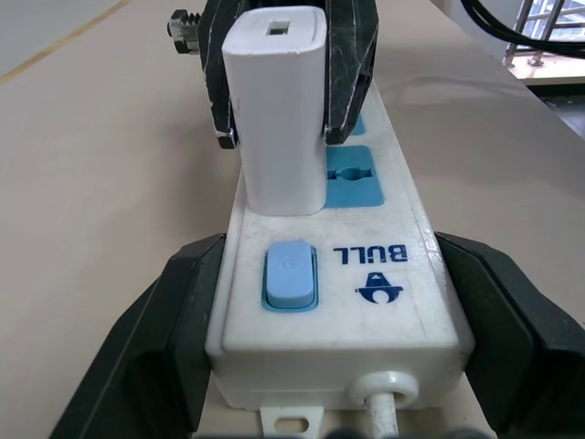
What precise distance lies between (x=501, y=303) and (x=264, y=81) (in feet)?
0.210

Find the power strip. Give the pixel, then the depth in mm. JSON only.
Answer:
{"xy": [366, 274], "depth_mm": 86}

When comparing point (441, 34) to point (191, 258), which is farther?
point (441, 34)

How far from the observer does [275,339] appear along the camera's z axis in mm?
75

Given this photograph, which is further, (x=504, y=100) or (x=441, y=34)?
(x=441, y=34)

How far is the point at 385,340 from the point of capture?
0.074 meters

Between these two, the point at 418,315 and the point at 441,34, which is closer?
the point at 418,315

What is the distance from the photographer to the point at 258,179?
0.301 ft

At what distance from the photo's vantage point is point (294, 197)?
95 millimetres

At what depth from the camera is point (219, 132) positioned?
0.090 meters

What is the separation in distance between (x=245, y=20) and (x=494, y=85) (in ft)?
0.693

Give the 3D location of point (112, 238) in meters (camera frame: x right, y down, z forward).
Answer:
(-0.073, 0.007, 0.146)

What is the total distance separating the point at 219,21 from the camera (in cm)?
10.4

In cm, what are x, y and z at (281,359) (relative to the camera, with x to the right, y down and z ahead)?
(-0.2, 2.9, 7.5)

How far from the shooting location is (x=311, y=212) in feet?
0.328

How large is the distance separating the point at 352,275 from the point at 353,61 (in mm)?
54

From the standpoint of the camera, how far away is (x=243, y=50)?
7.3 centimetres

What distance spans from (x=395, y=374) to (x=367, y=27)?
0.087 m
